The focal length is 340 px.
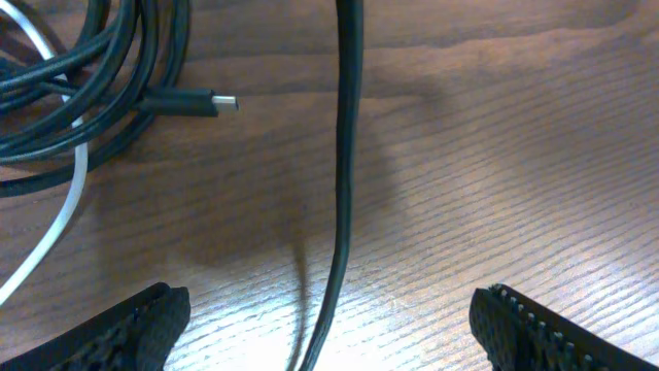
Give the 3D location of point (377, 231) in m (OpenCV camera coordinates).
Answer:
(0.019, 0.019, 0.137)

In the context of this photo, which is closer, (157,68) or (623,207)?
(157,68)

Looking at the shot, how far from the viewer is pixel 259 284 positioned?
0.409 ft

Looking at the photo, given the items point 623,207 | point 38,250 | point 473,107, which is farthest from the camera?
point 623,207

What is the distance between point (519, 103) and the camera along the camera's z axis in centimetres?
15.7

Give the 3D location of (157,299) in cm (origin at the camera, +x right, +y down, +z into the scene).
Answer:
(-4.7, 3.0, 8.9)

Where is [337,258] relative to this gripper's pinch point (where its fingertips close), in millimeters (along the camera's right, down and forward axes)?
(3, -5, 37)

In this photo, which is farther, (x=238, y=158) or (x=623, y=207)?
(x=623, y=207)

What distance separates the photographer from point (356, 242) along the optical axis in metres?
0.135

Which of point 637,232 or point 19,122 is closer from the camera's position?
point 19,122

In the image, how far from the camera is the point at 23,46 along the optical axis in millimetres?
107

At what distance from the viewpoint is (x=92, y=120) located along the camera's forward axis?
10.1 centimetres

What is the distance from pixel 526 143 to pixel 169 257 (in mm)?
161

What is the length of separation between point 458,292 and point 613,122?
4.88 inches

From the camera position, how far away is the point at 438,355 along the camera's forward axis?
0.471ft

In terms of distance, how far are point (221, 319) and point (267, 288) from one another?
1.9cm

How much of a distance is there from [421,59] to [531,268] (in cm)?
11.0

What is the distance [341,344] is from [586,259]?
0.131 meters

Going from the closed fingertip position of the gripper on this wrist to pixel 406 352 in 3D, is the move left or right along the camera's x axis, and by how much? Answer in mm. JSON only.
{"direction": "right", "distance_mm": 32}

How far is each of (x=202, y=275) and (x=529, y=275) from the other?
0.145m

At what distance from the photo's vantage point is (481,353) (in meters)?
0.149

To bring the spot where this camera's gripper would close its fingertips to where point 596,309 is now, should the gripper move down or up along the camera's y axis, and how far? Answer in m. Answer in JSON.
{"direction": "down", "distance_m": 0.029}

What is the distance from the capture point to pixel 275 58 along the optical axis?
0.420 feet

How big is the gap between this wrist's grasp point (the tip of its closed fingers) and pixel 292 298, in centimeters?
3.7

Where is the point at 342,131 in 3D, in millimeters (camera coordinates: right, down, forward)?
(4, -22, 134)

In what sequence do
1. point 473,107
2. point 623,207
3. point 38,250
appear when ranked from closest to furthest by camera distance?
1. point 38,250
2. point 473,107
3. point 623,207

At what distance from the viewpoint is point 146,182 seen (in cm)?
11.5
